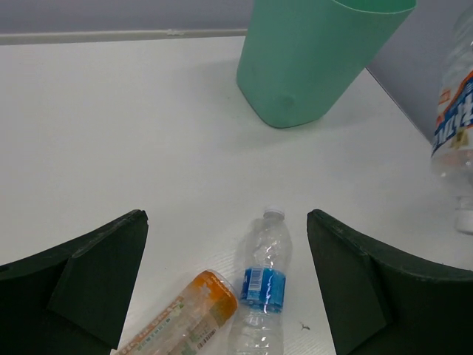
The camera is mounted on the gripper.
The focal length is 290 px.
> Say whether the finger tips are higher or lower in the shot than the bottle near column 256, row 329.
Higher
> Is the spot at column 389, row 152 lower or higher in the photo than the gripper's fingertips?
Higher
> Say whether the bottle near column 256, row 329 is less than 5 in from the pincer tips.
No
